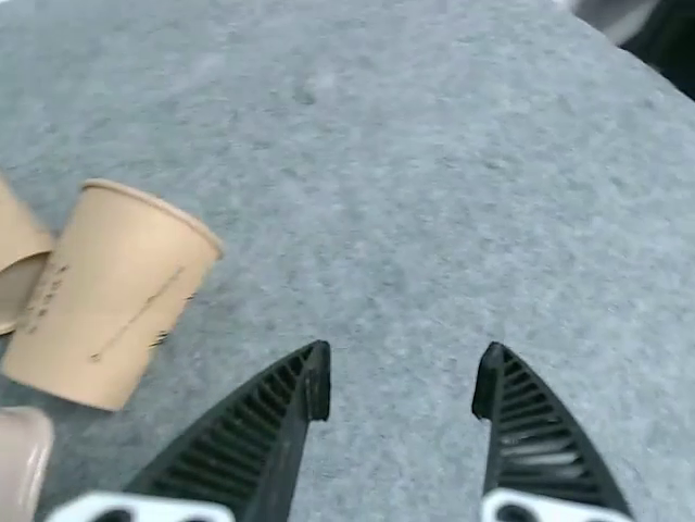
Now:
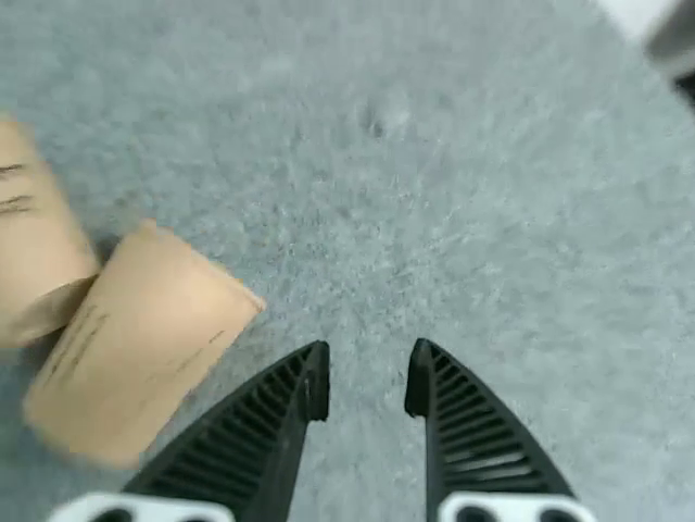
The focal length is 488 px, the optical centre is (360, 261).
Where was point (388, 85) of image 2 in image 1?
[311, 60]
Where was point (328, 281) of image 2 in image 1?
[286, 232]
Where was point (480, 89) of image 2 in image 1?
[397, 48]
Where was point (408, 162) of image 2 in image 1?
[343, 119]
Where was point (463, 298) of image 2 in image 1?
[417, 223]
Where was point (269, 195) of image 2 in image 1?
[217, 170]
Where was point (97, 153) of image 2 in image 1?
[50, 165]
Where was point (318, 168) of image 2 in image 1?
[259, 139]
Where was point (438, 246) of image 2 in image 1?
[385, 184]
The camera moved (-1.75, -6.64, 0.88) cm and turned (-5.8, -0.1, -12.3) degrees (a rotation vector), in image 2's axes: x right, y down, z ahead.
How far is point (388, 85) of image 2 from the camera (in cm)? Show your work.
In image 1: (311, 60)
Lens distortion: small
Corrected for the turn = (311, 60) rotated by (5.8, 0.1, 12.3) degrees = (361, -6)
Parallax in y = -6 − 85 = -91 px
Pixels from centre = -6 − 261 = -267 px
Depth = (focal length × move down − pixels from centre × move ahead) / parallax = (488 × (-6.64) − (-267) × 0.88) / (-91) = (-3240.32 − (-234.96)) / (-91) = -3005.36 / (-91) = 33.0 cm
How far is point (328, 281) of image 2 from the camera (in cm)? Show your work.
In image 1: (286, 232)
Lens distortion: small
Corrected for the turn = (286, 232) rotated by (5.8, 0.1, 12.3) degrees = (299, 167)
Parallax in y = 167 − 281 = -114 px
Pixels from centre = 167 − 261 = -94 px
Depth = (focal length × move down − pixels from centre × move ahead) / parallax = (488 × (-6.64) − (-94) × 0.88) / (-114) = (-3240.32 − (-82.72)) / (-114) = -3157.6 / (-114) = 27.7 cm
